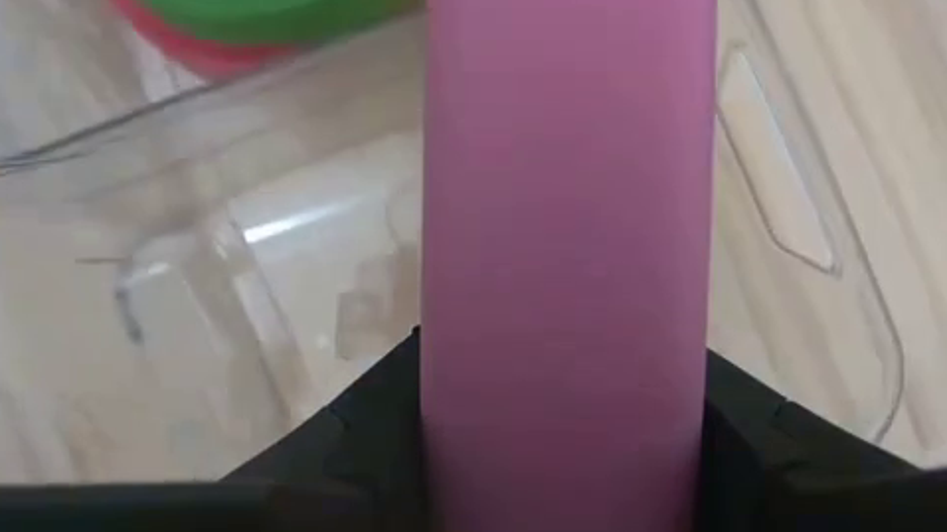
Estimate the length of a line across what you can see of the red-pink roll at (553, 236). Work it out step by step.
True size: about 3.0 cm
Opposite edges: (425, 234), (708, 240)
Size in pixels = sqrt((708 - 425)^2 + (240 - 234)^2) = 283 px
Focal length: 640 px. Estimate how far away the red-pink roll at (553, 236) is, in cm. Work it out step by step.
Depth = focal length * true size / size in pixels = 640 * 3.0 / 283 = 6.8 cm
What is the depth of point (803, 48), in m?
0.30
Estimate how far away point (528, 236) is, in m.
0.07
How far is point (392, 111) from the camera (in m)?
0.28
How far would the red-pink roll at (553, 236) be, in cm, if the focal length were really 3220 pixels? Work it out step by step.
Depth = focal length * true size / size in pixels = 3220 * 3.0 / 283 = 34.1 cm
